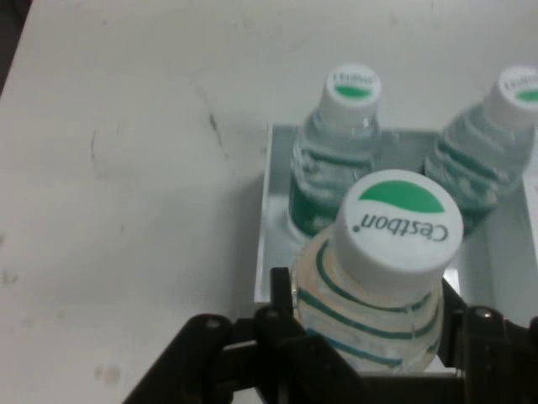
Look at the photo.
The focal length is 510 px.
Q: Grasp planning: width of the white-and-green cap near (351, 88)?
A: 31 mm
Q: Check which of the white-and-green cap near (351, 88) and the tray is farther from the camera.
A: the tray
